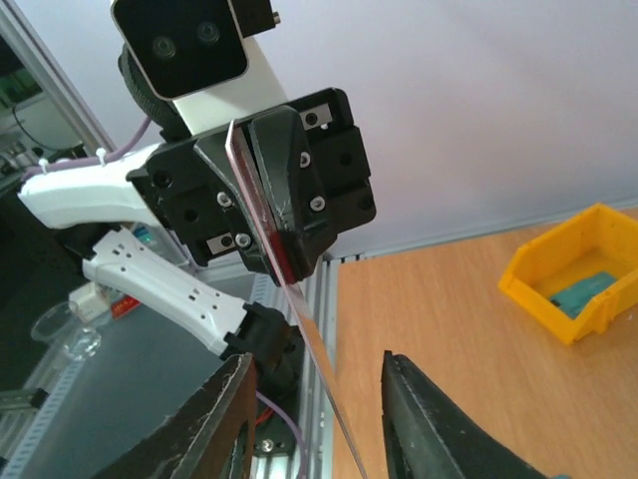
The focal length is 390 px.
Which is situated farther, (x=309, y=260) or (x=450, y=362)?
(x=450, y=362)

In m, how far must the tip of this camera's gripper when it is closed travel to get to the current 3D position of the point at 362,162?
0.129

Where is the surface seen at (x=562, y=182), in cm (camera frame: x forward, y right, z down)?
(67.6, 42.9, -9.5)

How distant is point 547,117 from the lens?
60.5 centimetres

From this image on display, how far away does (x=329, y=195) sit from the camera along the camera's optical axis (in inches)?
7.85

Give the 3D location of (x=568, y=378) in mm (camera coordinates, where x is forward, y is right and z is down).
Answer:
(461, 301, 169)

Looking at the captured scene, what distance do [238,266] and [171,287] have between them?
0.359 meters

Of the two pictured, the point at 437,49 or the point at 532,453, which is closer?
the point at 532,453

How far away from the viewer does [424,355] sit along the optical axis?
21.46 inches

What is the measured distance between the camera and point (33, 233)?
413 millimetres

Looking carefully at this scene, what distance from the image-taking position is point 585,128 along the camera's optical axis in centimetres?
61.2

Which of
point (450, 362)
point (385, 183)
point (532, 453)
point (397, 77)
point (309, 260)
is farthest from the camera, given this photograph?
point (385, 183)

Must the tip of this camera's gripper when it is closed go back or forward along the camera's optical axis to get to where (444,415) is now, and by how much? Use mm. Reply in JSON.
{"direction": "back", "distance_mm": 33}

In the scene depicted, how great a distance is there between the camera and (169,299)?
463mm

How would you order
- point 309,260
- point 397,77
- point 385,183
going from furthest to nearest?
point 385,183 > point 397,77 > point 309,260

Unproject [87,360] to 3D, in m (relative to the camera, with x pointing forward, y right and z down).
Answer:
(0.757, -0.446, 0.242)

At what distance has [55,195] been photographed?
37.5cm

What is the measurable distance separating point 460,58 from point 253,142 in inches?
20.17

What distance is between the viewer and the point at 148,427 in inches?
23.49

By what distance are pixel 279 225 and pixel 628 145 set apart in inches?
28.86

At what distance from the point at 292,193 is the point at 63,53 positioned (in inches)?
26.02

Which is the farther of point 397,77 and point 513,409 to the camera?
point 397,77

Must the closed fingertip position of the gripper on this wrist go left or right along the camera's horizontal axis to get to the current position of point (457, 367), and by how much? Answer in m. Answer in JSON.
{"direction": "right", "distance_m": 0.186}

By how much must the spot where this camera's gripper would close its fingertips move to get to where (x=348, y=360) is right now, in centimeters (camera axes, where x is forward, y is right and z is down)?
(48.4, 4.7, 14.9)

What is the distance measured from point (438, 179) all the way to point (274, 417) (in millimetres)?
468

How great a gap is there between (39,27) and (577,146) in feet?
2.813

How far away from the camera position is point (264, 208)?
0.431 feet
